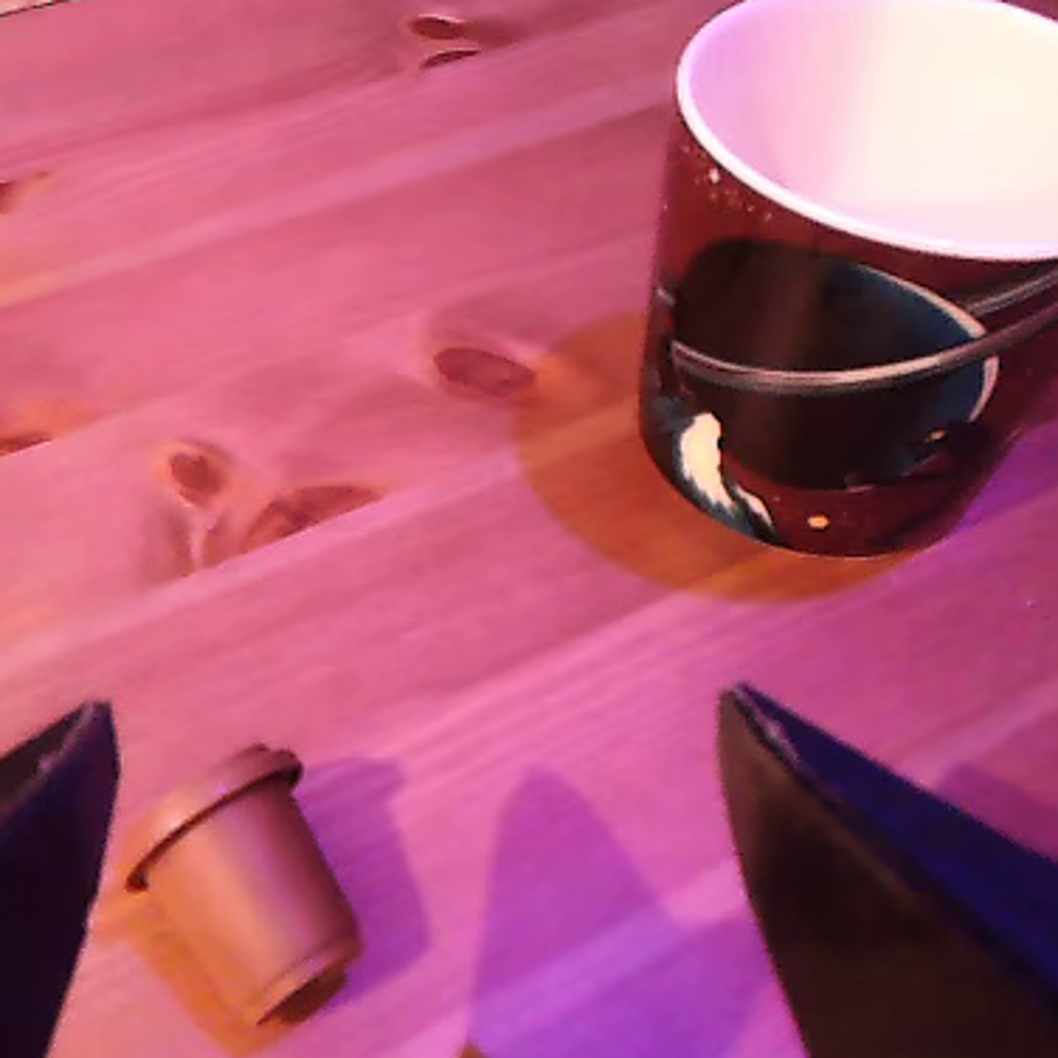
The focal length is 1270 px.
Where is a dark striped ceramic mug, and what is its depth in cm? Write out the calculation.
Position in the image: (918, 175)
Endpoints: (678, 488), (1015, 9)
Apparent size = √((1015 − 678)² + (488 − 9)²) = 586 px
Real size ≈ 10.6 cm
Depth = focal length × real size ÷ apparent size = 1270 × 10.6 ÷ 586 = 23.0 cm
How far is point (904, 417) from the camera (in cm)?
21.4
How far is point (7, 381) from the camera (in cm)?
27.8
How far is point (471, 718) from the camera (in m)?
0.221
